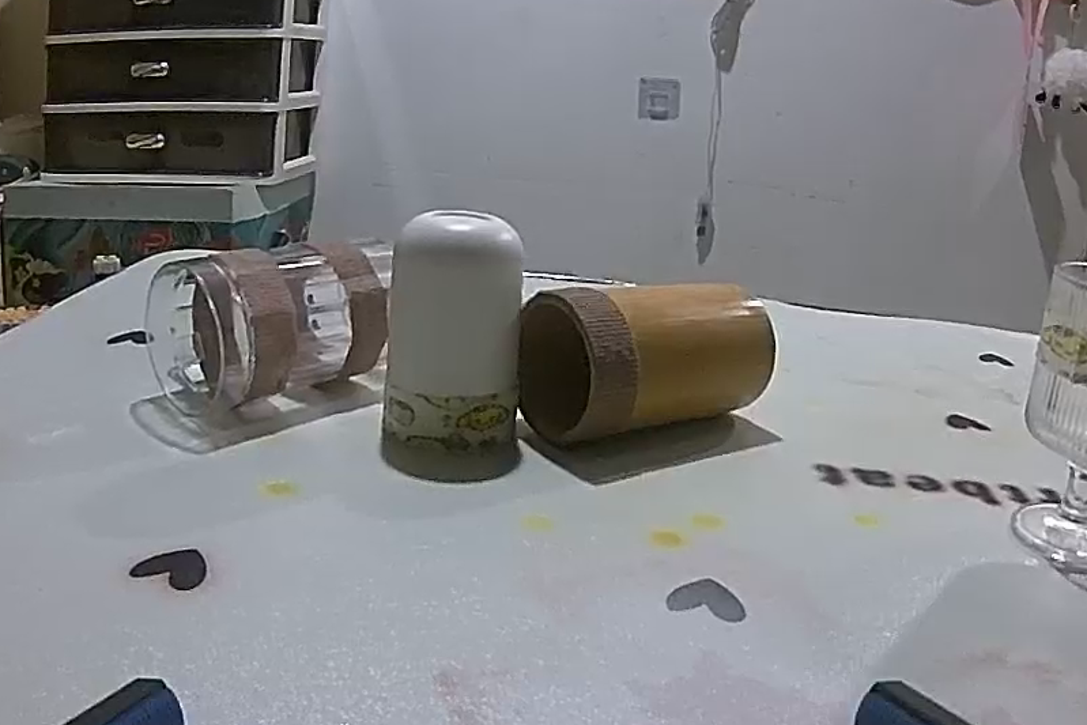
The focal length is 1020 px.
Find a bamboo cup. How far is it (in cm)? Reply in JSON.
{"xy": [645, 362], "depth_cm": 45.9}
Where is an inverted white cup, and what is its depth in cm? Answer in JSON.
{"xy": [457, 346], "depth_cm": 45.1}
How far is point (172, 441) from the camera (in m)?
0.453
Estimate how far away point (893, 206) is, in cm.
129.8
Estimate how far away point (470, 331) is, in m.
0.450
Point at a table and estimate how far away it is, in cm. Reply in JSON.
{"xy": [387, 686], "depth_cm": 29.8}
